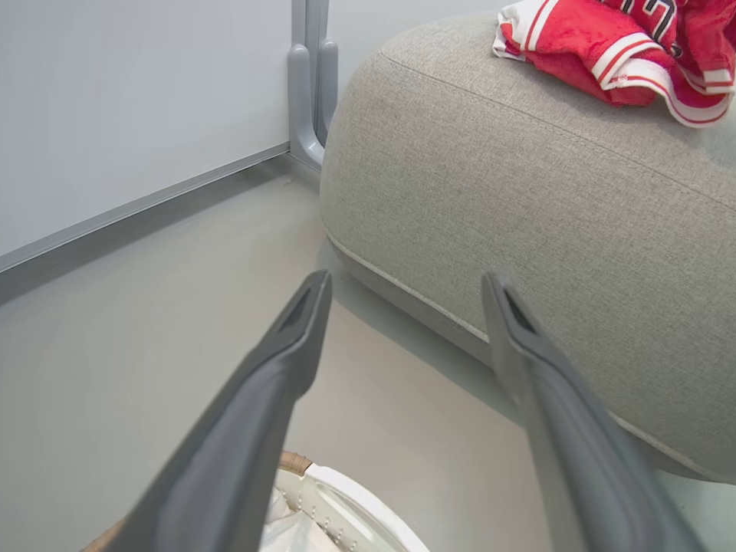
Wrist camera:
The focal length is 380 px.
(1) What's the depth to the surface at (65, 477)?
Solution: 356 mm
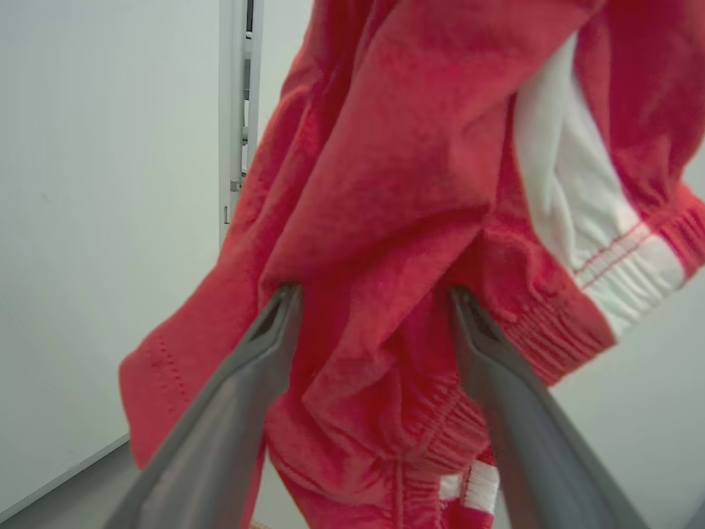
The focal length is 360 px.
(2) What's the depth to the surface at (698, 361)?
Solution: 492 mm
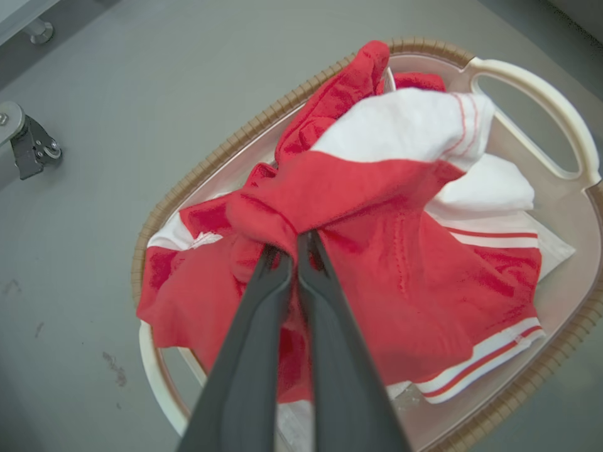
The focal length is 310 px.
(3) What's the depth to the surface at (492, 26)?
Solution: 383 mm
